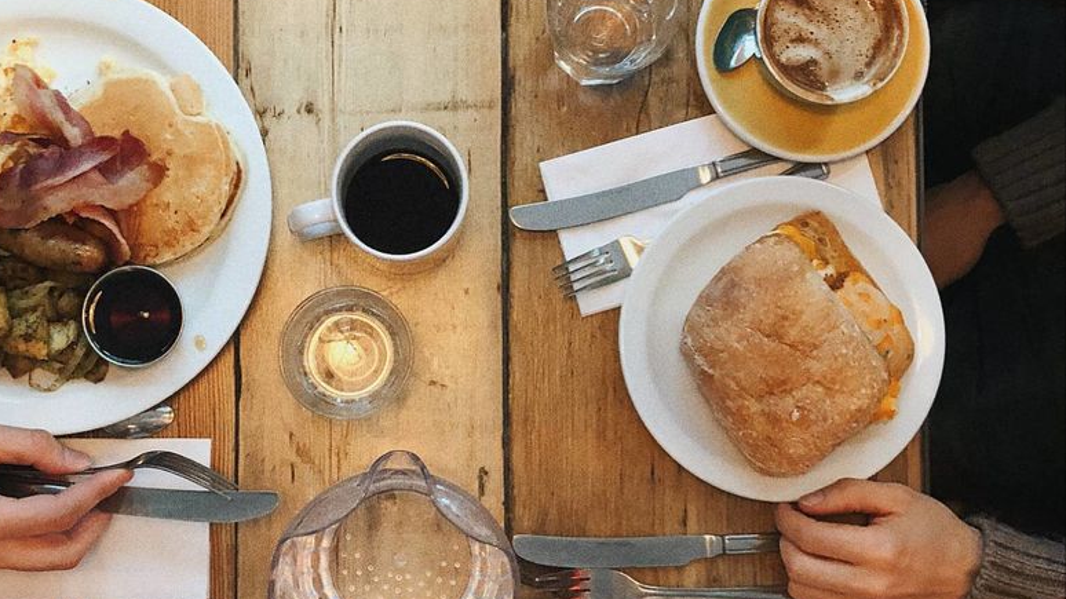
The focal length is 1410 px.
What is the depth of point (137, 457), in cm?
89.3
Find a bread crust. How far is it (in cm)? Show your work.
Location: (782, 360)
Endpoints: (738, 255), (821, 459)
Size in the image = √((821 − 738)² + (459 − 255)²) = 220 px
Real size ≈ 13.2 cm
Depth = focal length × real size ÷ size in the image = 1410 × 13.2 ÷ 220 = 84.6 cm
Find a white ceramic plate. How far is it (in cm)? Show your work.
Location: (690, 277)
Endpoints: (624, 371), (933, 280)
Size in the image = √((933 − 624)² + (371 − 280)²) = 322 px
Real size ≈ 20.2 cm
Depth = focal length × real size ÷ size in the image = 1410 × 20.2 ÷ 322 = 88.5 cm
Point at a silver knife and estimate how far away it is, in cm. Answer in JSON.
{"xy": [161, 503], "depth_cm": 88.7}
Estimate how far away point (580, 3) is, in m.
0.921
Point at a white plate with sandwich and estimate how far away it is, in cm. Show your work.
Location: (781, 338)
Endpoints: (624, 373), (938, 305)
Size in the image = √((938 − 624)² + (373 − 305)²) = 321 px
Real size ≈ 20.0 cm
Depth = focal length × real size ÷ size in the image = 1410 × 20.0 ÷ 321 = 87.9 cm
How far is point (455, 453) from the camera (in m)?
0.900
